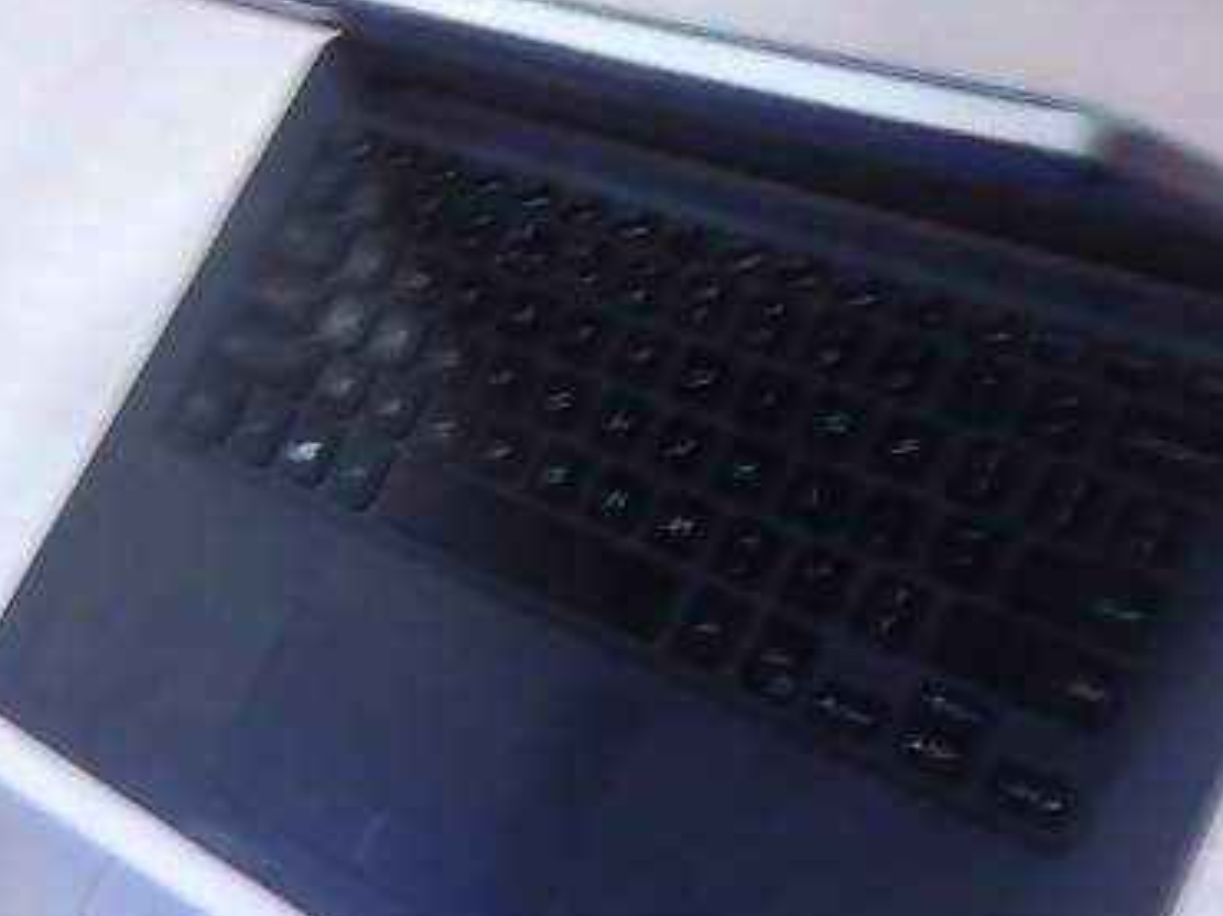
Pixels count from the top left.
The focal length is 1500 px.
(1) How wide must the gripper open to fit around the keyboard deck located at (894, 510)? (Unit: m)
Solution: Close to 0.10 metres.
